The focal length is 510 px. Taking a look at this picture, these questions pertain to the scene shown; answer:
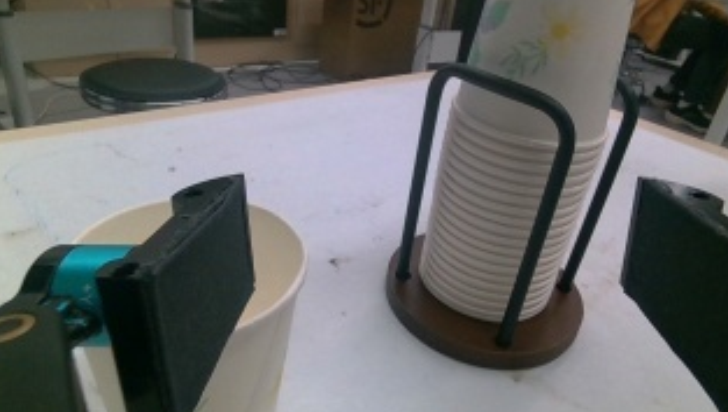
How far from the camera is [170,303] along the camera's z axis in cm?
7.1

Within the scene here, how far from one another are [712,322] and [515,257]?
15.2cm

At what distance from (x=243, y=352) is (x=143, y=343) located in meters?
0.070

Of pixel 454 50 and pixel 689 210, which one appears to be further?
pixel 454 50

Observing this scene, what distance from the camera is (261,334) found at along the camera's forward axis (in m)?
0.137

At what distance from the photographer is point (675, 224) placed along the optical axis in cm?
8.7

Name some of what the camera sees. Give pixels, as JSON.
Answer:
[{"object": "cup", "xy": [215, 385]}]

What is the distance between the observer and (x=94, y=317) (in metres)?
0.074

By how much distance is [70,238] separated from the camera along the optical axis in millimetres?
290

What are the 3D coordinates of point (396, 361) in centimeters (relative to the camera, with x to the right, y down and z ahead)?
(1.6, 7.2, 23.5)

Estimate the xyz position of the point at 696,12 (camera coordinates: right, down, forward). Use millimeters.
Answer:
(1835, -1065, 2647)

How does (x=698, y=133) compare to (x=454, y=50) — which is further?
(x=698, y=133)

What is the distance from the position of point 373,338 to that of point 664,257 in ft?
0.570

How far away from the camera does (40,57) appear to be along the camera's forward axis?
5.367 ft

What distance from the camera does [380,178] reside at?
399 mm

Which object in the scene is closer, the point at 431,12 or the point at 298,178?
the point at 298,178

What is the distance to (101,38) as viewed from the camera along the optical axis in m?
1.746

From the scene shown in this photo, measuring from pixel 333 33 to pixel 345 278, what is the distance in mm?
2577
